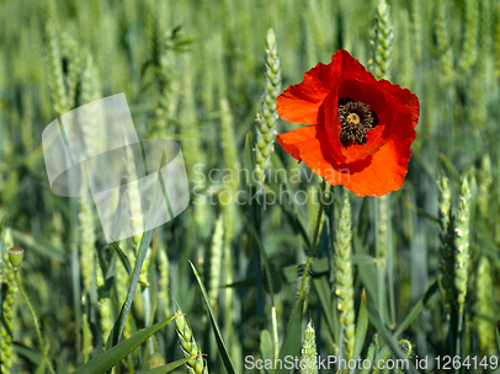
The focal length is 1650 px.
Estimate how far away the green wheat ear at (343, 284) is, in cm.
95.0
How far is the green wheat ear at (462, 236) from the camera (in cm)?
96.9
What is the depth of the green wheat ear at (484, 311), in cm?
110.8
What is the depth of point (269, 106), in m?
0.93
